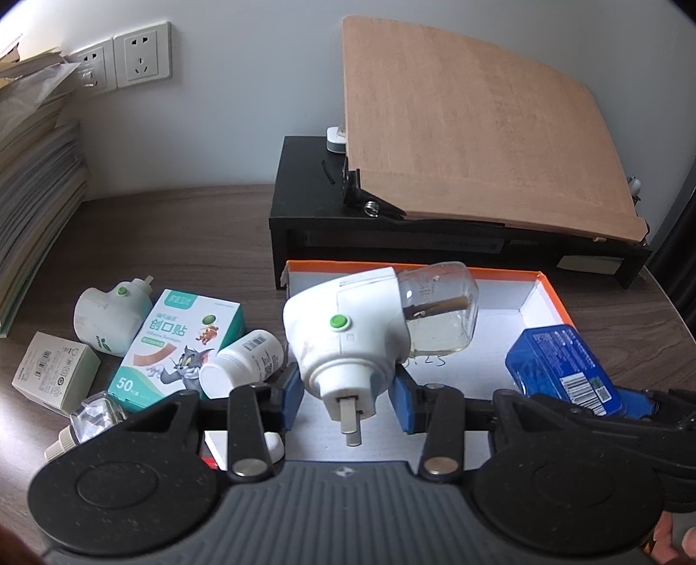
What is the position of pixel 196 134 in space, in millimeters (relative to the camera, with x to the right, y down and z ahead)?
(-202, -216, 360)

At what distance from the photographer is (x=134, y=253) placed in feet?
0.993

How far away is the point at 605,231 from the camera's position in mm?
255

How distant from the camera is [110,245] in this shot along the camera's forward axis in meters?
0.307

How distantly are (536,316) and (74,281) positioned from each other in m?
0.477

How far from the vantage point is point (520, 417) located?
0.085m

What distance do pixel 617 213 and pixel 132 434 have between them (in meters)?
0.436

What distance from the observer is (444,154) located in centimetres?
25.5

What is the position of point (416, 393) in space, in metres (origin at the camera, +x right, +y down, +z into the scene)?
(0.024, 0.033, 0.108)

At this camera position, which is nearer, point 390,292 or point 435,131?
point 390,292

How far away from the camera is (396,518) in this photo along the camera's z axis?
46 millimetres

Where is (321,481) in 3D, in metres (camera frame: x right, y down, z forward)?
(-0.005, 0.036, 0.056)

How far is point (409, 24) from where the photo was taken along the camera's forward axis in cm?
28.1

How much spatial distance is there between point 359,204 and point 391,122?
90 mm

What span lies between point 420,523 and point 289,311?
11.3 cm

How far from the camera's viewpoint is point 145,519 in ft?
0.127

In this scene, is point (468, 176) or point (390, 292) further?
point (468, 176)

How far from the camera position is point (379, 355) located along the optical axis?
0.409 feet

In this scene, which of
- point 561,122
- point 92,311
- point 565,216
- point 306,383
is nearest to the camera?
point 306,383

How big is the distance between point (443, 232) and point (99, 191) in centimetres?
50.2

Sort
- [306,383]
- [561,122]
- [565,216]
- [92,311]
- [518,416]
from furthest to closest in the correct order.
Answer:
[561,122]
[565,216]
[92,311]
[306,383]
[518,416]

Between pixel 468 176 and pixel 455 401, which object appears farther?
pixel 468 176

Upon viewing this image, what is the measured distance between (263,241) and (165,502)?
30.6 centimetres
